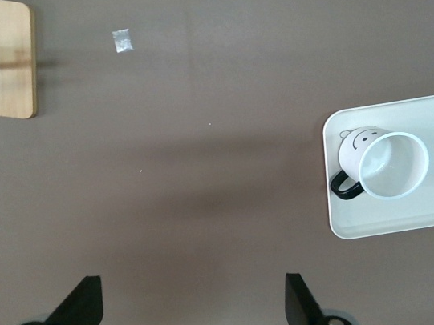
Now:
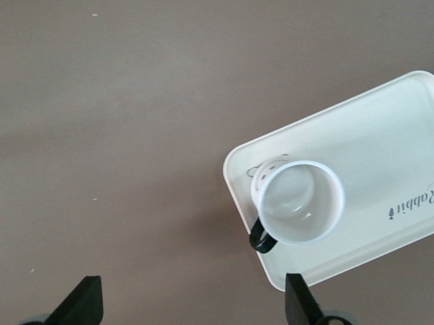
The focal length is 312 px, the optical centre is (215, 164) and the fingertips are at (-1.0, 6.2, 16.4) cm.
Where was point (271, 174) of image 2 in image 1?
[377, 138]
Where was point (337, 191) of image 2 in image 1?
[422, 164]
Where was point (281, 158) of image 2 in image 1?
[376, 128]
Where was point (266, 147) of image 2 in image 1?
[362, 116]
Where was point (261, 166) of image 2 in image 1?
[354, 130]
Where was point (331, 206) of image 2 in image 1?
[411, 175]
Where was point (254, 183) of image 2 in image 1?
[350, 143]
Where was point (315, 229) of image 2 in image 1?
[393, 190]
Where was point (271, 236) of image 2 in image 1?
[361, 186]
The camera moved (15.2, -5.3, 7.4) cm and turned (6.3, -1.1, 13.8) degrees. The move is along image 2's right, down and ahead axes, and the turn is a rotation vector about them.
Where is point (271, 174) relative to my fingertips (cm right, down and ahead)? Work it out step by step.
In image 1: (377, 138)
Lens distortion: small
Corrected for the turn = (377, 138) rotated by (-6.3, 1.1, -13.8) degrees = (376, 133)
Parallax in x = 376 − 271 = 105 px
Pixels from centre = 376 − 215 = 161 px
Depth = (focal length × move right − pixels from centre × move ahead) / parallax = (312 × 15.2 − 161 × 7.4) / 105 = (4742.4 − 1191.4) / 105 = 3551 / 105 = 33.8 cm
Right of the camera = (x − centre x) × depth / focal length = (271 − 215) × 33.8 / 312 = 6.1 cm
Down from the camera = (y − centre y) × depth / focal length = (174 − 164) × 33.8 / 312 = 1.1 cm
From the fingertips = (right, down, depth) − fingertips = (6.1, 1.1, 33.8) − (-1.0, 6.2, 16.4) = (7.1, -5.1, 17.4) cm
If I closed now, would that point be between the fingertips? no
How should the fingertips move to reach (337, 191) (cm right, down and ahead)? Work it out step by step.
In image 1: (422, 164)
Lens distortion: small
Corrected for the turn = (422, 164) rotated by (-6.3, 1.1, -13.8) degrees = (428, 148)
Parallax in x = 428 − 337 = 91 px
Pixels from centre = 428 − 215 = 213 px
Depth = (focal length × move right − pixels from centre × move ahead) / parallax = (312 × 15.2 − 213 × 7.4) / 91 = (4742.4 − 1576.2) / 91 = 3166.2 / 91 = 34.8 cm
Right of the camera ≈ 13.7 cm
Down from the camera ≈ 3.1 cm
From the fingertips = (right, down, depth) − fingertips = (13.7, 3.1, 34.8) − (-1.0, 6.2, 16.4) = (14.7, -3.1, 18.4) cm
If I closed now, would that point be between the fingertips? no
